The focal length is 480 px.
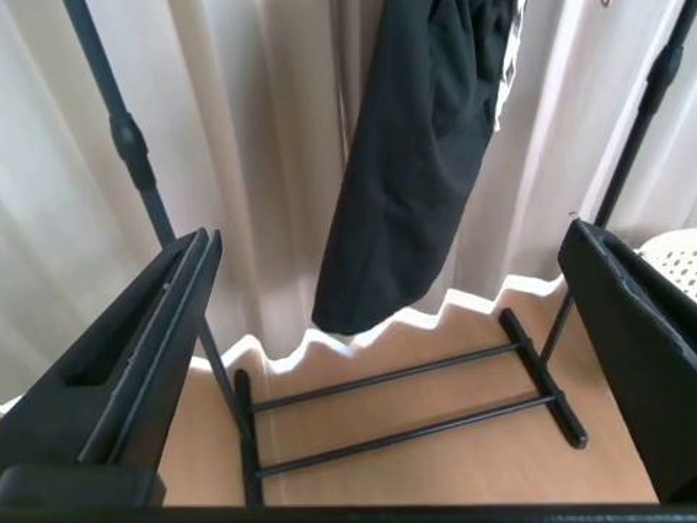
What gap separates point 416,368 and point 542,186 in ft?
1.85

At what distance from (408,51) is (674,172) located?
3.816 feet

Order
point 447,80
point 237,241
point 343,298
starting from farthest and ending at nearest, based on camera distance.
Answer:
point 237,241, point 343,298, point 447,80

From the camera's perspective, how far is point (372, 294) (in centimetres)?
59.5

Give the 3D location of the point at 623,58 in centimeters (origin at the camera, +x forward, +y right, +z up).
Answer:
(95.5, 55.7, 41.1)

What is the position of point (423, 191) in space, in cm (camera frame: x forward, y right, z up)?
(50.6, 7.9, 7.5)

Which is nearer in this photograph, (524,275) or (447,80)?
(447,80)

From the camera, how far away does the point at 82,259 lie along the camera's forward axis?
0.98 metres

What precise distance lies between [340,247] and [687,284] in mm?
1160

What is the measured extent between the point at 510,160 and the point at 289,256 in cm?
53.8

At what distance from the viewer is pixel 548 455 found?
3.593ft

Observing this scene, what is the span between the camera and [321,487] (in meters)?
1.07

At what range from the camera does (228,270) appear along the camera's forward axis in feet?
3.60

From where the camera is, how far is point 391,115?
430 millimetres

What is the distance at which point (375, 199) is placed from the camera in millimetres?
488

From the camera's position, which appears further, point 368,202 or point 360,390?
point 360,390

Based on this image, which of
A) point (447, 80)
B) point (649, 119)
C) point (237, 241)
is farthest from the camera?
point (237, 241)

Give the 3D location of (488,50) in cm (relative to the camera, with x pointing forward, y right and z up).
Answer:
(54.1, 15.9, 24.1)

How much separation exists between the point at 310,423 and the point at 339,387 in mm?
117

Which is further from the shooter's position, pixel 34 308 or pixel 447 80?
pixel 34 308

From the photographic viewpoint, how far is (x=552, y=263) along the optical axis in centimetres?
139.2

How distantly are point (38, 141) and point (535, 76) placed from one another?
0.90m

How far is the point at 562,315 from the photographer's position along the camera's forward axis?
1066 mm
